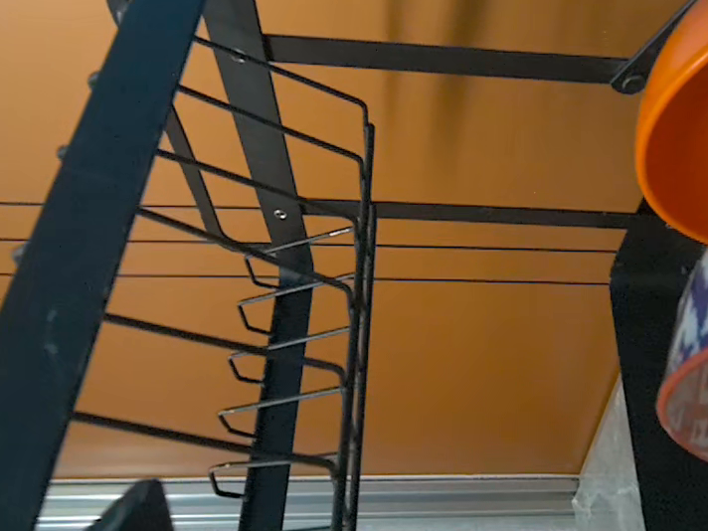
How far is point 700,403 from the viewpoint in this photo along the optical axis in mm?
167

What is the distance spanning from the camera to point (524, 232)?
494mm

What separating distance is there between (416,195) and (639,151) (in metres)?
0.305

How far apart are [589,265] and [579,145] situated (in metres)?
0.123

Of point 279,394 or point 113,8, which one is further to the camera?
point 279,394

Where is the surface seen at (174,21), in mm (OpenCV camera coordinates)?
(-43, -56, 164)

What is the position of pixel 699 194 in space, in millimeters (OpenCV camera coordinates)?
(106, -20, 192)

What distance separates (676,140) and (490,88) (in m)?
0.228

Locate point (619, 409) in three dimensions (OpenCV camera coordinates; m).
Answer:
(0.223, 0.110, 0.560)

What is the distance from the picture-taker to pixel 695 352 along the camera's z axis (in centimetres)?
12.9

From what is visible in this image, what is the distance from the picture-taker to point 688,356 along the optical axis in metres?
0.130

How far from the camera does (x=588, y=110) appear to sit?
0.404 m

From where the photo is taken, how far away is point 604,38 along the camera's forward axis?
0.363m

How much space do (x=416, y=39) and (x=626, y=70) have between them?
181 mm

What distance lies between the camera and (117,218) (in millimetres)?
138

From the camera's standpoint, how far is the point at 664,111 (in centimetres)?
17.2

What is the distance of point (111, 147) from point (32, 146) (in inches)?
14.17

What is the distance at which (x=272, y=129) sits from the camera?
262mm
